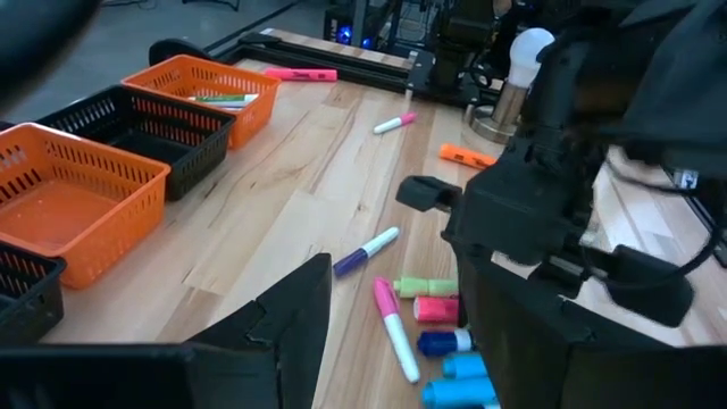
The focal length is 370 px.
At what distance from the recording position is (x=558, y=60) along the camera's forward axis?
22.0 centimetres

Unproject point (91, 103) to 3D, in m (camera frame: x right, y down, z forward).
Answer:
(-0.294, -0.111, 0.389)

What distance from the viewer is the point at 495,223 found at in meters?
0.197

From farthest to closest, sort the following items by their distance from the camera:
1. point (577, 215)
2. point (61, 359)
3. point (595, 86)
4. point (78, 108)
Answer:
1. point (78, 108)
2. point (577, 215)
3. point (595, 86)
4. point (61, 359)

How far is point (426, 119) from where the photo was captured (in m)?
0.581

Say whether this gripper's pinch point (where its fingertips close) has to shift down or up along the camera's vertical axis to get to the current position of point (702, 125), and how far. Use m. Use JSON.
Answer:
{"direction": "up", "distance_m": 0.050}

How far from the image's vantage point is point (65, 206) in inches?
13.06

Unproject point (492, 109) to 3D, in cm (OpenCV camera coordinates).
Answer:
(20.7, -16.0, 60.0)

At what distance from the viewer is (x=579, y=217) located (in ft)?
0.656

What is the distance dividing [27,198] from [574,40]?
1.491ft

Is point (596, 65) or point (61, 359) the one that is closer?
point (61, 359)

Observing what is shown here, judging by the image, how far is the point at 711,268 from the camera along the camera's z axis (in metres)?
0.403

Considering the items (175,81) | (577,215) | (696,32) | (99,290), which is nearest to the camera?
(696,32)

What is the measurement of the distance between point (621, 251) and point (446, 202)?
0.115m

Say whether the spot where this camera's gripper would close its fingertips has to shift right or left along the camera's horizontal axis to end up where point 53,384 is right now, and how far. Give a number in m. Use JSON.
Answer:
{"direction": "left", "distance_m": 0.041}

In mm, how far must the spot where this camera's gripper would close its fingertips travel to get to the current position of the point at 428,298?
208

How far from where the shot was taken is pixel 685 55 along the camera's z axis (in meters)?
0.137

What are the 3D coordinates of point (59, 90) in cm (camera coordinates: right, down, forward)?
(-181.0, -69.4, 214.8)

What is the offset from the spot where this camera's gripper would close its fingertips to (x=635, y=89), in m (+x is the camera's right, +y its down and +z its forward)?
(0.102, -0.068, 0.041)

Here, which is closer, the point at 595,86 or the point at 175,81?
the point at 595,86

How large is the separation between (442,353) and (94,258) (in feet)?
0.875

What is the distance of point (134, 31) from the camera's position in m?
3.038

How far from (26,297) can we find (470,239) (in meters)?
0.261

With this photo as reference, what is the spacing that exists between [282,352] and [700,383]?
55 millimetres

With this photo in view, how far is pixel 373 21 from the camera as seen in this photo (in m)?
2.422

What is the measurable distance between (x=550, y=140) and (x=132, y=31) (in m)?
3.765

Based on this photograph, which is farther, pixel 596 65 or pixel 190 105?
pixel 190 105
